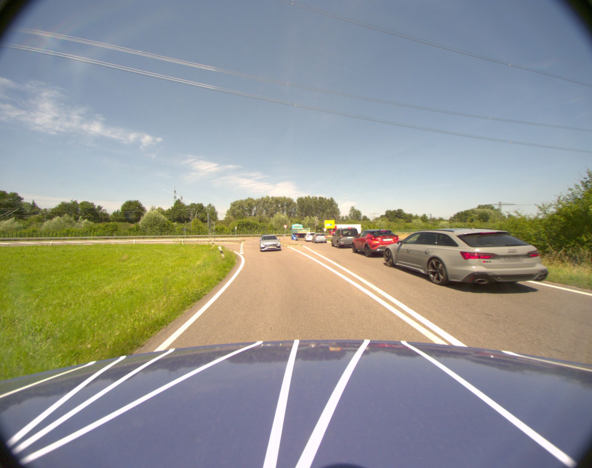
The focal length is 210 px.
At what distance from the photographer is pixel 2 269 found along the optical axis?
13.9 meters

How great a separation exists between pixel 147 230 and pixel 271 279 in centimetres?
6062

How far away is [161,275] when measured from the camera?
11.0m

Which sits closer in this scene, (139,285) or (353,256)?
(139,285)

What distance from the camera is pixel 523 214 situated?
46.7 feet

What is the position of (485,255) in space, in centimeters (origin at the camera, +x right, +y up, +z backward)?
(410, -41, -453)

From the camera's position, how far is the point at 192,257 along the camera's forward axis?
1807cm

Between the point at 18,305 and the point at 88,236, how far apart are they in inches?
2385

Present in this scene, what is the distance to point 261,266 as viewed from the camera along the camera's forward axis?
1089 centimetres

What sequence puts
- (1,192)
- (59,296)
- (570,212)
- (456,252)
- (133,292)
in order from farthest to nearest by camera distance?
(1,192) > (570,212) > (59,296) > (133,292) > (456,252)

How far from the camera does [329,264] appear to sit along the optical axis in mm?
10299

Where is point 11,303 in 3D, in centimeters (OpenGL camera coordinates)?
(-963, -225, -702)

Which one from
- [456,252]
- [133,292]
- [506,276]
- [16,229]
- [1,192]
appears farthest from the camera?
[1,192]

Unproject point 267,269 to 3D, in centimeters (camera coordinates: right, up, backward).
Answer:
(-140, -156, -978)

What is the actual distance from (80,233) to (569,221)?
78.6 m

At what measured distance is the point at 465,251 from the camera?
15.9ft

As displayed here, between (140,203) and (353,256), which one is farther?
(140,203)

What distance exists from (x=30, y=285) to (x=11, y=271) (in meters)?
6.23

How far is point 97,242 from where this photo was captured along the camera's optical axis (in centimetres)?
4141

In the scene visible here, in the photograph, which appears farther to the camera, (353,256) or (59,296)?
(353,256)

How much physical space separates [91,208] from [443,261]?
337ft

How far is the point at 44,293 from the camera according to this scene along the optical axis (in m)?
8.01

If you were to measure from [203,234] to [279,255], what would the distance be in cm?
4954
